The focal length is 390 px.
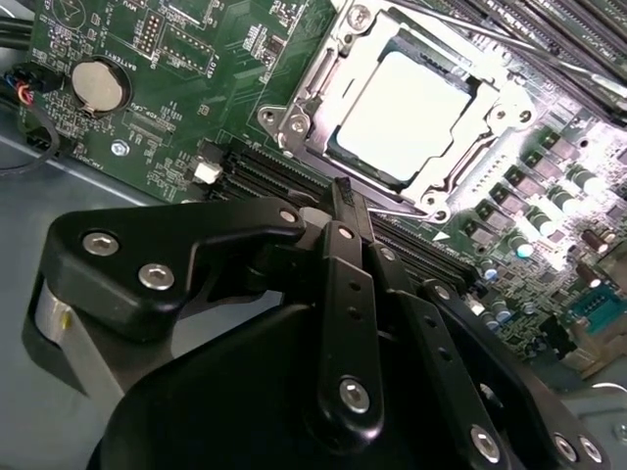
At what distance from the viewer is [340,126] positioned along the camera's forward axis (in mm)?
163

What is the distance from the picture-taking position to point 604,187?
18.2cm

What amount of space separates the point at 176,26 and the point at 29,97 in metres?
0.062

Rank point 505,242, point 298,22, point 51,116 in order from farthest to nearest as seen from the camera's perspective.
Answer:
point 505,242 → point 51,116 → point 298,22

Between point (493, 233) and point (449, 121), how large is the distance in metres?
0.065

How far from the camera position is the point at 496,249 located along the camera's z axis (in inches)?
7.92

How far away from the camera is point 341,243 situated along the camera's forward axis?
11.3 cm

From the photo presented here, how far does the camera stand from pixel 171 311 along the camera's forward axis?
0.236 ft

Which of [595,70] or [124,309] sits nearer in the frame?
[124,309]

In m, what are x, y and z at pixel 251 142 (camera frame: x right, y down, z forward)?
(-0.027, -0.040, 0.174)

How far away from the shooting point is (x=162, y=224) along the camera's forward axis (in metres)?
0.088

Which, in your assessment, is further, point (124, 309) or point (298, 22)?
point (298, 22)

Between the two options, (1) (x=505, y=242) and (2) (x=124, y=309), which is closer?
(2) (x=124, y=309)

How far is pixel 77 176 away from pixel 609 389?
0.278 m

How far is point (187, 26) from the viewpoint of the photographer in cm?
15.0

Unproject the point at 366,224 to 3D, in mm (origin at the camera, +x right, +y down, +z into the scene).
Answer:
(19, -3, 139)

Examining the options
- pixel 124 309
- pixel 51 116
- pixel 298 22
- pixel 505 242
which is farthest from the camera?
pixel 505 242

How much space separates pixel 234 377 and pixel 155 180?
5.56 inches

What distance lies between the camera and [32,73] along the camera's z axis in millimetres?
149

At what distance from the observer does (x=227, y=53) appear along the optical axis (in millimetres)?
155

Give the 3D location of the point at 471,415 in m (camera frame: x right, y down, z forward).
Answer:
(0.030, 0.034, 0.071)

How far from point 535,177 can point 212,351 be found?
0.552 ft

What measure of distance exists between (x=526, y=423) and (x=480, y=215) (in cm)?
12.1
